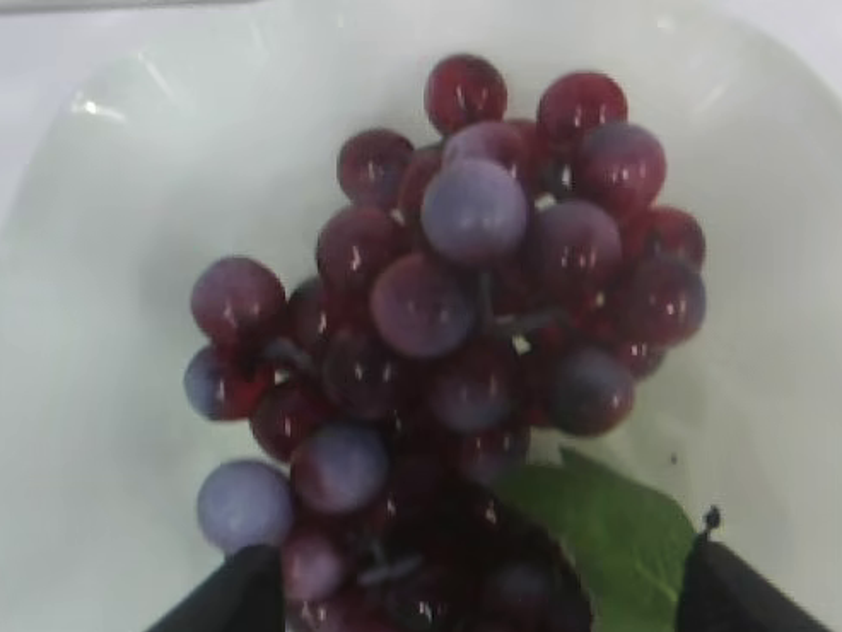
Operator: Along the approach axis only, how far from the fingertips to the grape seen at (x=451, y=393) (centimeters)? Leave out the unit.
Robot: 3.8
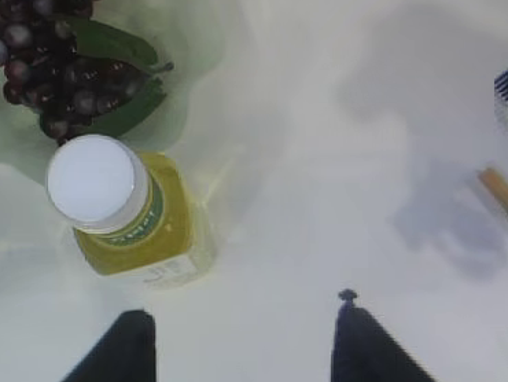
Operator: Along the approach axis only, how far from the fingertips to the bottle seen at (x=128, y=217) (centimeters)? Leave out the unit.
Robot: 16.4
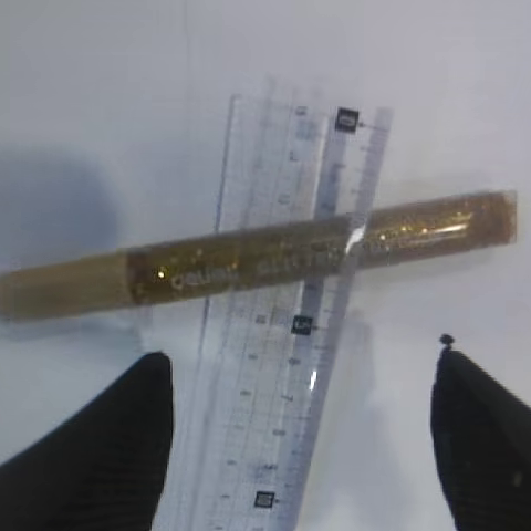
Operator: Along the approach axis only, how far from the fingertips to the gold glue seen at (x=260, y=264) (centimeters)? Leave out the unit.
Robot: 2.2
